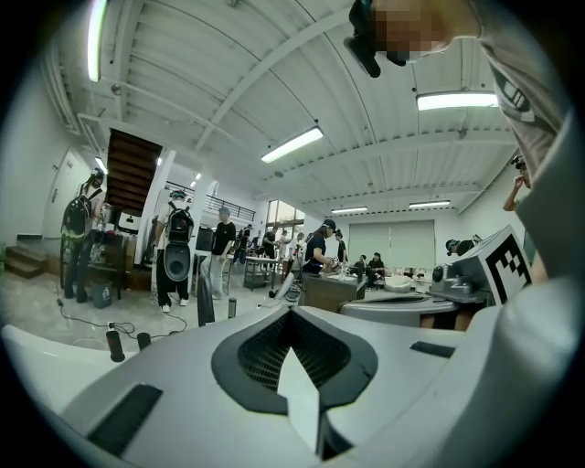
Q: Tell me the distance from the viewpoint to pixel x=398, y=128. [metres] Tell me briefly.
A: The camera is 1.47 m from pixel x=398, y=128.
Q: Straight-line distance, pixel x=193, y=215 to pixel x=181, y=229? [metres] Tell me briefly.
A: About 0.94 m apart.
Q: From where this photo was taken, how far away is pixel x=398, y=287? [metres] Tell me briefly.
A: Pixel x=398, y=287 sits about 3.64 m away.
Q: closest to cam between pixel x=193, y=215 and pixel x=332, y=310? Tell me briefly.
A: Pixel x=332, y=310, I think.
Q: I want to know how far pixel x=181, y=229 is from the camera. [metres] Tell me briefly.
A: 1.46 m from the camera.
